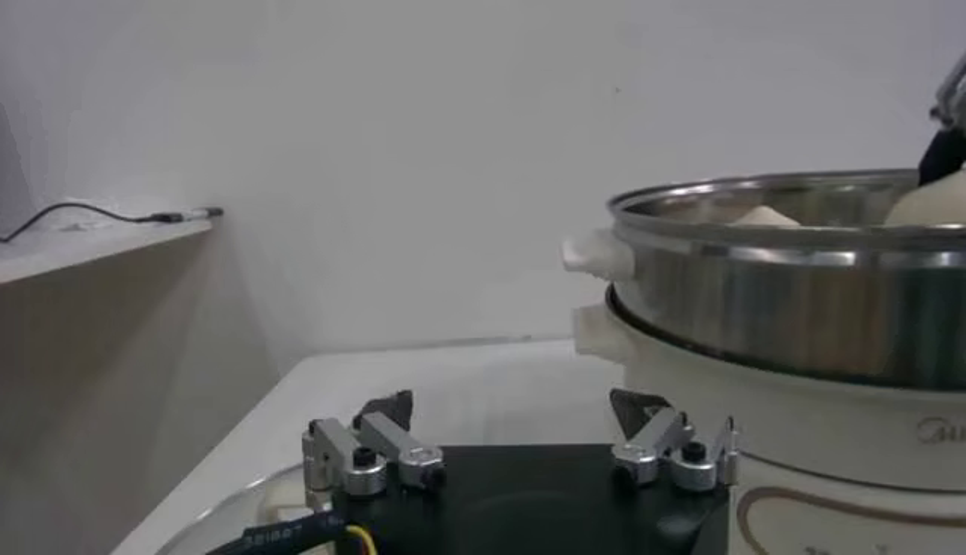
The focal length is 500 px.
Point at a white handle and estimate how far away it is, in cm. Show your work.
Pixel: (595, 254)
Opposite edges: (562, 255), (633, 255)
Span in the image = 633 - 562 = 71 px
Actual span: about 4.6 cm
Depth = focal length * actual span / span in the image = 500 * 4.6 / 71 = 32.4 cm
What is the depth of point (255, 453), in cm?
48.0
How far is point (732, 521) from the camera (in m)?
0.283
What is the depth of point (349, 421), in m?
0.519
